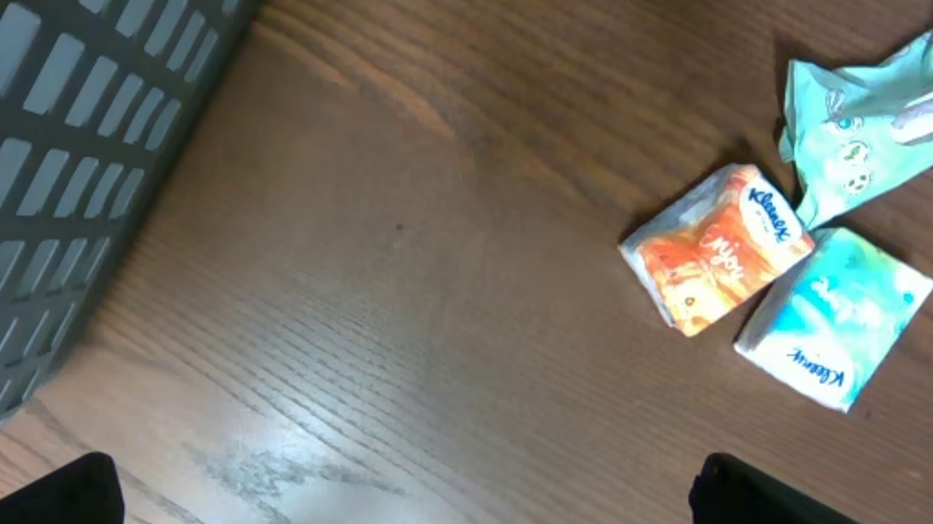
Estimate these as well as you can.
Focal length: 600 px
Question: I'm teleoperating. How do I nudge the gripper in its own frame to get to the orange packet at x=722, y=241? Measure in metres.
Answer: Right 0.148m, then down 0.031m, then forward 0.182m.

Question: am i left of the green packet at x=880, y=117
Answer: Yes.

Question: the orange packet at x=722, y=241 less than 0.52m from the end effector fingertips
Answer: Yes.

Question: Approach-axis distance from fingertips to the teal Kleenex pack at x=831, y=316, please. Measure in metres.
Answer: 0.167m.

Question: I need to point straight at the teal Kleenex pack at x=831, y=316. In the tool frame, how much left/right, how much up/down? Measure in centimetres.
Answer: Right 20.0cm, then down 6.2cm.

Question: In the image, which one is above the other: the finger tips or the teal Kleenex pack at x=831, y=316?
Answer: The teal Kleenex pack at x=831, y=316.

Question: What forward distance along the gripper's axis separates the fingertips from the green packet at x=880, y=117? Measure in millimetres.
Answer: 197mm.

